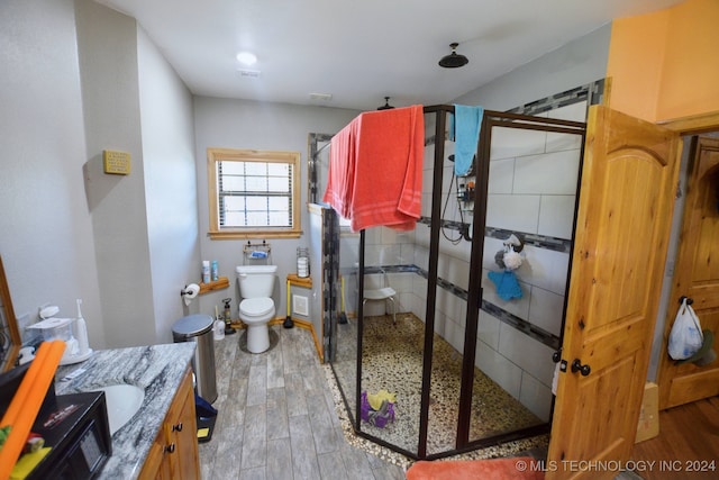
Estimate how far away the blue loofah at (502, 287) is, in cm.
226.4
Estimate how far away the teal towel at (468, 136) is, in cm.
147.6
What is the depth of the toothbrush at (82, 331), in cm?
135.4
